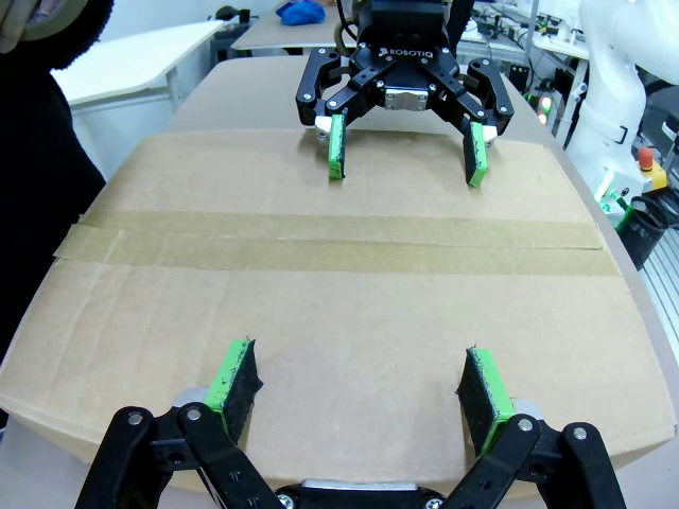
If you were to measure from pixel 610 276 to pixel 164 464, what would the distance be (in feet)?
0.749

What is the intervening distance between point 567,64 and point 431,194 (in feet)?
6.004

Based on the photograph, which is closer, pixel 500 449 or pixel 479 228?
pixel 500 449

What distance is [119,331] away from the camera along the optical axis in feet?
0.518

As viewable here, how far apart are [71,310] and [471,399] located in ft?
0.625

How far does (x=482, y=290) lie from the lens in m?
0.177

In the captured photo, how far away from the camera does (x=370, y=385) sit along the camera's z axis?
0.472 ft

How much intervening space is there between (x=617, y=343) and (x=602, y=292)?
0.032 meters

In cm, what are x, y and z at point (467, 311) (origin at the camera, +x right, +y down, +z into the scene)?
(5.8, 2.3, 16.8)

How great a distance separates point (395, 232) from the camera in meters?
0.204

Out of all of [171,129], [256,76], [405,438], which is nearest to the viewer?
[405,438]

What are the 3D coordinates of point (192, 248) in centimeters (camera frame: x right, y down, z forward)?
(-7.9, -0.6, 19.6)

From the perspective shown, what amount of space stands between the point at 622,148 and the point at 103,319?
28.66 inches

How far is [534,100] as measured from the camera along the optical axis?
169.8cm

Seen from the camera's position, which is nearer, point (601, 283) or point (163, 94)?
point (601, 283)

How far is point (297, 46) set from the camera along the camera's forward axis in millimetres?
1272

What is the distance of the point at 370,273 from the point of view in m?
0.184

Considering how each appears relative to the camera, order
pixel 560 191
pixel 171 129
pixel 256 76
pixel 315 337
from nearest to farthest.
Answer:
pixel 315 337, pixel 560 191, pixel 171 129, pixel 256 76

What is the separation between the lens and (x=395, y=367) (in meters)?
0.149

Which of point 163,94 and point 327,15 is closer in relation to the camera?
point 163,94

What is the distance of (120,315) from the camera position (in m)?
0.164

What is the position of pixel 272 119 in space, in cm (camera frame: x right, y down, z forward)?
(-9.7, -20.2, 52.2)

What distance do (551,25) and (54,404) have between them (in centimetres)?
206.2
